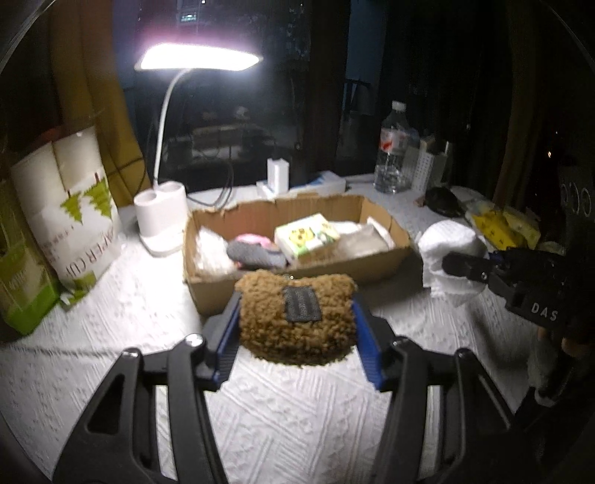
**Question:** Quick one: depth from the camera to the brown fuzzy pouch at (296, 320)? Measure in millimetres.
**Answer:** 92 millimetres

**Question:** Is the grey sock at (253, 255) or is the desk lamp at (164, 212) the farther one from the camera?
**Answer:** the desk lamp

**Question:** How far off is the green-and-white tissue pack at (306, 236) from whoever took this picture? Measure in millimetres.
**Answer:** 253 millimetres

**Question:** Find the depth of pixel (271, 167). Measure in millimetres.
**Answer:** 410 millimetres

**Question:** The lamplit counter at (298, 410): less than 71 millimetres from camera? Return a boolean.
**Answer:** false

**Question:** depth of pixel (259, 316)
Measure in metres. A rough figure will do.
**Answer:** 0.09 metres

